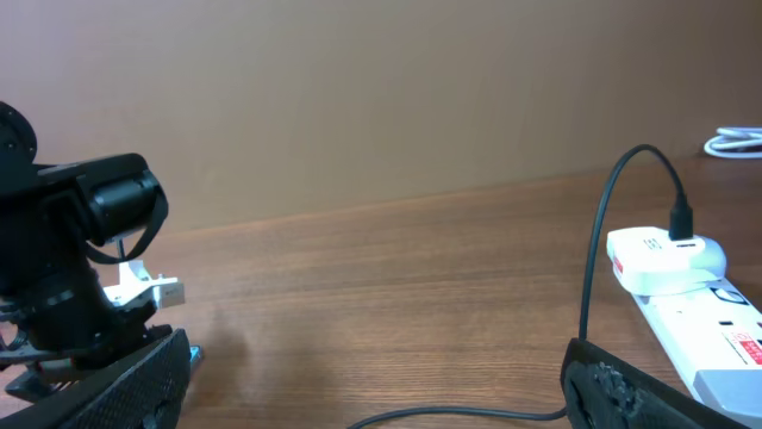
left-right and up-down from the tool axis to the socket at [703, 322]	right 0.23 m, then down 0.11 m
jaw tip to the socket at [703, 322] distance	0.29 m
